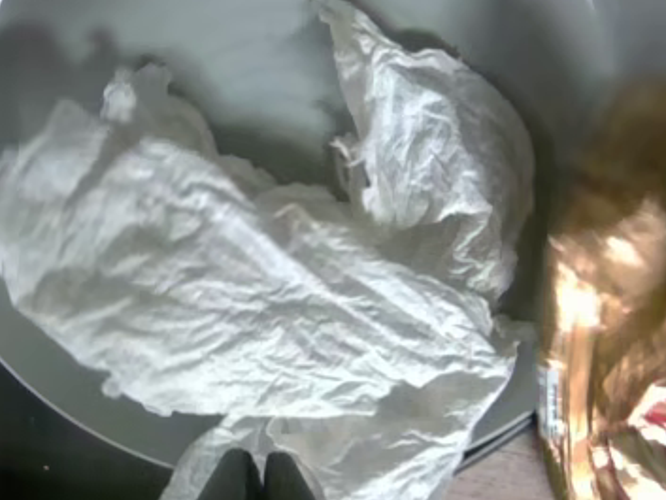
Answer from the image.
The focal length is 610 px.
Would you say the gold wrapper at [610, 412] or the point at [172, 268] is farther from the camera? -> The gold wrapper at [610, 412], by depth.
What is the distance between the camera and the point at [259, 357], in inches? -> Somewhere near 5.8 in.
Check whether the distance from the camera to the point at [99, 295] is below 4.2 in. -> Nope
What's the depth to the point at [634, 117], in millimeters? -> Close to 153 mm.
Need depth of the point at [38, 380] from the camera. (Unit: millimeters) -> It's roughly 180 mm from the lens.
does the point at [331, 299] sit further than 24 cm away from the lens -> Nope
